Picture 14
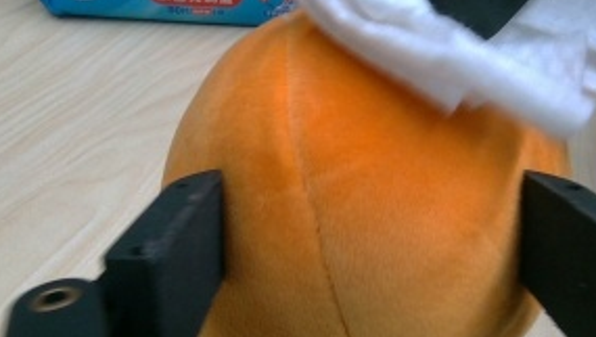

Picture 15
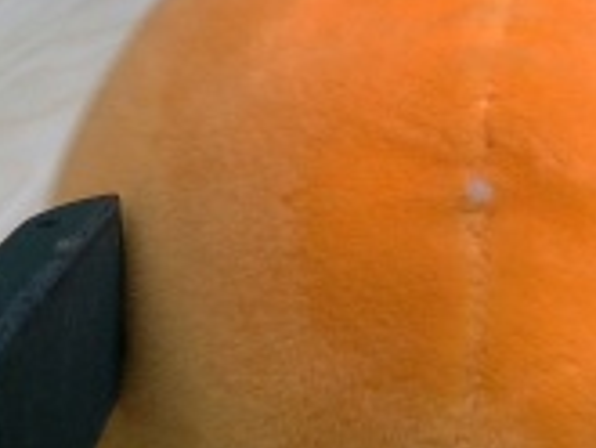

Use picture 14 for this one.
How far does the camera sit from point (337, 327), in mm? 74 mm
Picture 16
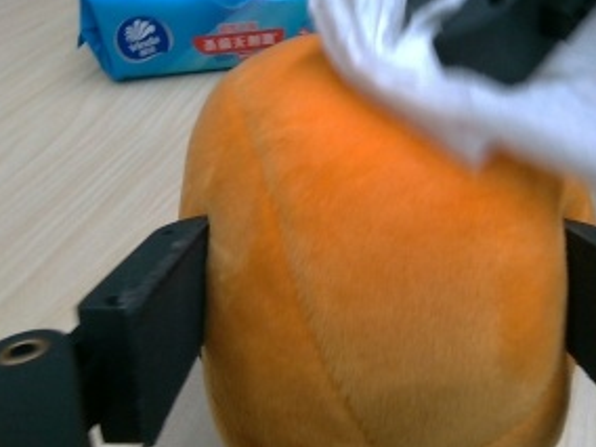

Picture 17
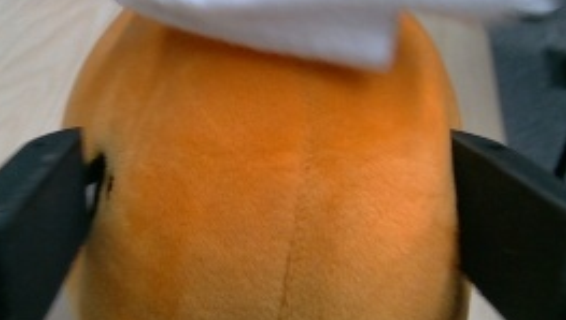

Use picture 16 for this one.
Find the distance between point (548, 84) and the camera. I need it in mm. 82 mm
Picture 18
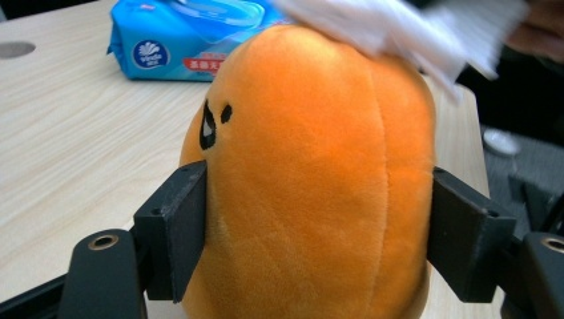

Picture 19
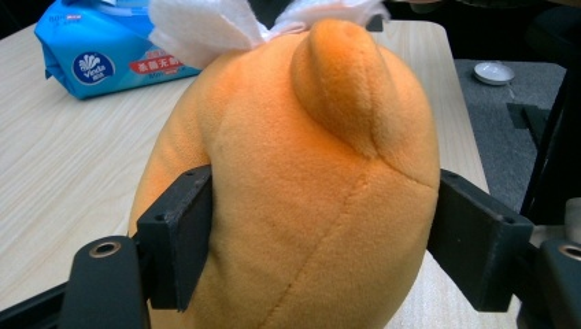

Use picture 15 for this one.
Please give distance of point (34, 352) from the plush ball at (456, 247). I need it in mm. 40 mm
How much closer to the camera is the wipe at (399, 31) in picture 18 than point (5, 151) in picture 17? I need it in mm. 121 mm
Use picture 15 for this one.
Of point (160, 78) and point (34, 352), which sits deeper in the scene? point (160, 78)
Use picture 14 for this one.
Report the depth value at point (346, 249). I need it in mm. 73 mm
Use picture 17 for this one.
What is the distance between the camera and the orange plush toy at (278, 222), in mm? 75 mm
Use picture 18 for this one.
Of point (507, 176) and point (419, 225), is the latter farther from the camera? no
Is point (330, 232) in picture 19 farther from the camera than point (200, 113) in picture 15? no
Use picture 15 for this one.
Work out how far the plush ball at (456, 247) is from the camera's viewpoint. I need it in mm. 77 mm
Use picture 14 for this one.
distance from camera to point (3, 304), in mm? 167 mm
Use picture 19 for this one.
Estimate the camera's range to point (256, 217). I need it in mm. 73 mm
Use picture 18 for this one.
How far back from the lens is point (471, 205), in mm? 62 mm
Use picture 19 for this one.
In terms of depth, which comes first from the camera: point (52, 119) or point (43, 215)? point (43, 215)
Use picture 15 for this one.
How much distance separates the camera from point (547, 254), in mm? 77 mm
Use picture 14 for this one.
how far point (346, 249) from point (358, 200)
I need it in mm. 8 mm
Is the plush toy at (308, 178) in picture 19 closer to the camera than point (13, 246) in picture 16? yes
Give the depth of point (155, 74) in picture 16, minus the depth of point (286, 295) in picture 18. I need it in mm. 251 mm
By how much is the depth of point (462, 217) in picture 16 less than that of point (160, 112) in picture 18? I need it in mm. 188 mm
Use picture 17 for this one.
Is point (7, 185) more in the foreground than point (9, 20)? yes
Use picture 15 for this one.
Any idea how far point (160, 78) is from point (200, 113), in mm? 10 mm
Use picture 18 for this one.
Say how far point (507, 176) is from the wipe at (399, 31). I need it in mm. 1436 mm
